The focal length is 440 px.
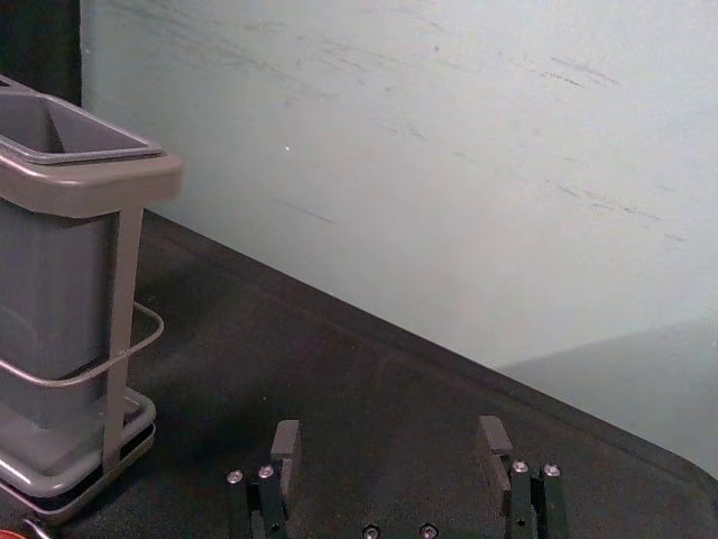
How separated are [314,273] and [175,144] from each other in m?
0.338

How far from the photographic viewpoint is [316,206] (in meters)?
0.743

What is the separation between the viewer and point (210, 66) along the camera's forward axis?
713 mm

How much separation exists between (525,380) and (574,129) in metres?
0.402

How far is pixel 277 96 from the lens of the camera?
27.41 inches

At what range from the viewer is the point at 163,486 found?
0.738 ft

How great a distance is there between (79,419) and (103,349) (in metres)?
0.043

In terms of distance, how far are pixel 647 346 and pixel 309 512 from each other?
62.2 cm

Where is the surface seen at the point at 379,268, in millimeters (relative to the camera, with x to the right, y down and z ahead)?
(37, -3, 749)

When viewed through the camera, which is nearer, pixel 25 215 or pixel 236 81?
pixel 25 215

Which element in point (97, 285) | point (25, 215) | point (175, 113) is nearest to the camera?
point (25, 215)

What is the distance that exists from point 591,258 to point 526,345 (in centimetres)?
17.2

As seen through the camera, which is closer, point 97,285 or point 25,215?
point 25,215

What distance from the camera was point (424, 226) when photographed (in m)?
0.698

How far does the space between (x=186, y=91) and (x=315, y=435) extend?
666 millimetres

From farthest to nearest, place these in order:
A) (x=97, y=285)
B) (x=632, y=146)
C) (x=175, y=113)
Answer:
1. (x=175, y=113)
2. (x=632, y=146)
3. (x=97, y=285)

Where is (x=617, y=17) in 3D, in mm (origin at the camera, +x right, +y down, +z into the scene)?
(314, -306, 530)

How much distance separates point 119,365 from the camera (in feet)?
0.605

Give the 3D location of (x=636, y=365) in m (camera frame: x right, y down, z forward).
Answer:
(0.427, 0.146, 0.671)

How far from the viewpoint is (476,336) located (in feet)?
2.421

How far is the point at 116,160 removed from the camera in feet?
0.492

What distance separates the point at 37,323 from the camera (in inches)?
6.31

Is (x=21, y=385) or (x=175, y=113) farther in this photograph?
(x=175, y=113)
